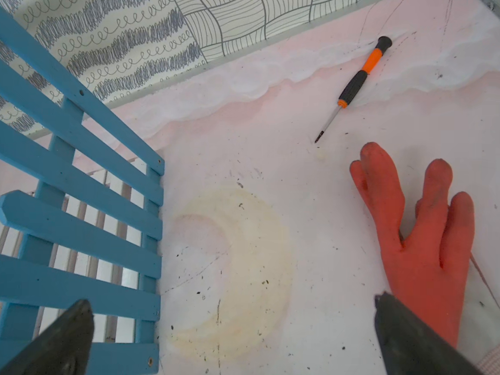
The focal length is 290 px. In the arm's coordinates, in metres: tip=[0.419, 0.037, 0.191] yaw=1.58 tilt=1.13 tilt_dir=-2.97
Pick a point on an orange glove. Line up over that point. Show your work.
Orange glove: pixel (424, 260)
Going straight down, the gripper lands at: (305, 352)
Offset right in the image ≈ 0.094 m
Offset up in the image ≈ 0.047 m
Image right, in the arm's axes = (cos(yaw), sin(yaw)) = (cos(1.58), sin(1.58)) = (-0.009, 1.000)
Image up, in the arm's axes = (-sin(yaw), cos(yaw)) = (-1.000, -0.009)
Move = offset right · image right + offset up · image up = 0.094 · (-0.009, 1.000) + 0.047 · (-1.000, -0.009) = (-0.048, 0.094) m
Target = tip + move = (0.419, 0.037) + (-0.048, 0.094) = (0.371, 0.131) m
Length of the move = √((-0.048)² + 0.094²) = 0.106 m
Lined up before the move (within 0.02 m)? 0.106 ≥ 0.02, so no
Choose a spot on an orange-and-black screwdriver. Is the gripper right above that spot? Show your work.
Orange-and-black screwdriver: pixel (384, 41)
Going straight down, the gripper lands at: (305, 352)
Offset right in the image ≈ 0.133 m
Offset up in the image ≈ 0.272 m
Image right, in the arm's axes = (cos(yaw), sin(yaw)) = (cos(1.58), sin(1.58)) = (-0.009, 1.000)
Image up, in the arm's axes = (-sin(yaw), cos(yaw)) = (-1.000, -0.009)
Move = offset right · image right + offset up · image up = 0.133 · (-0.009, 1.000) + 0.272 · (-1.000, -0.009) = (-0.273, 0.131) m
Target = tip + move = (0.419, 0.037) + (-0.273, 0.131) = (0.146, 0.168) m
Length of the move = √((-0.273)² + 0.131²) = 0.303 m
Lined up (within 0.02 m)? 0.303 ≥ 0.02, so no
